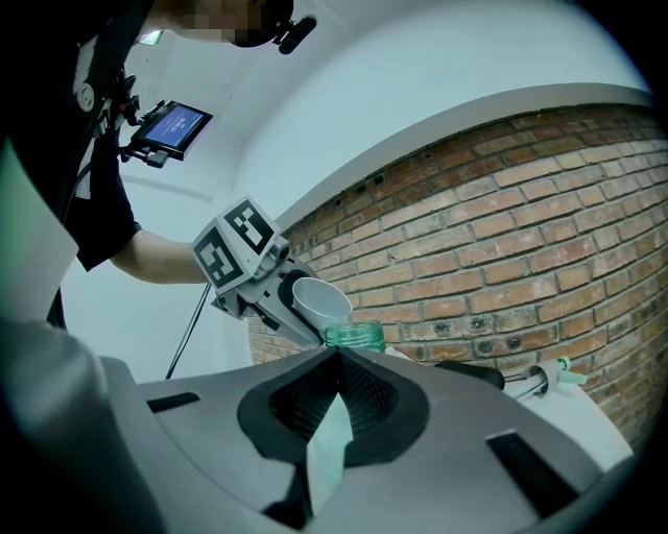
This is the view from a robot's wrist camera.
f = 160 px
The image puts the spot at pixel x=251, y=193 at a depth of 37 inches.
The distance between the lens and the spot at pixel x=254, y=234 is 6 inches.
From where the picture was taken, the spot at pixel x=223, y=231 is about 5 inches away.
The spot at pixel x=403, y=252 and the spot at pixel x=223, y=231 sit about 17 inches from each other.
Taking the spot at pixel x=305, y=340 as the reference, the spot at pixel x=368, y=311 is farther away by 13 inches.
